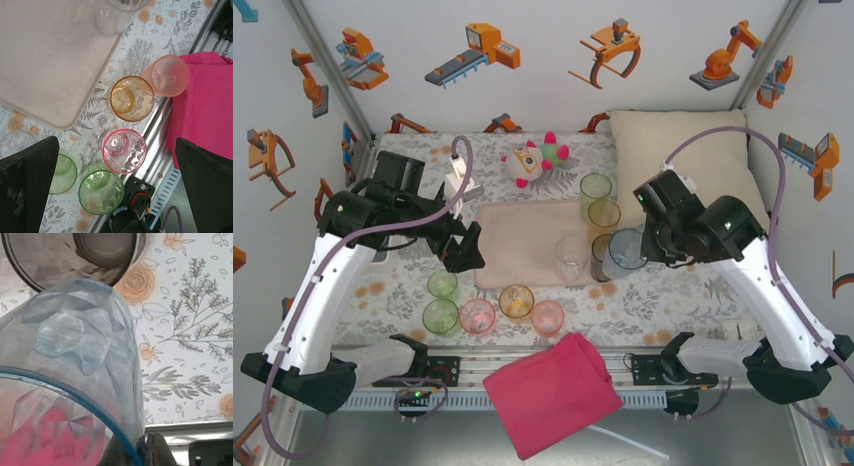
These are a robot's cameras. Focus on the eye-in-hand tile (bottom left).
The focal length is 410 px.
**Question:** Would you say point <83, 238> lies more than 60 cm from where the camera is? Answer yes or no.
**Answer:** no

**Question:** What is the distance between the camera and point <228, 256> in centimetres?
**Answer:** around 37.7 cm

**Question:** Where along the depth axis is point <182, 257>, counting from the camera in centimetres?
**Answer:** around 38.5 cm

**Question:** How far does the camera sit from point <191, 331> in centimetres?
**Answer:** around 40.0 cm

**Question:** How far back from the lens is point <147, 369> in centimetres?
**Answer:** around 41.7 cm

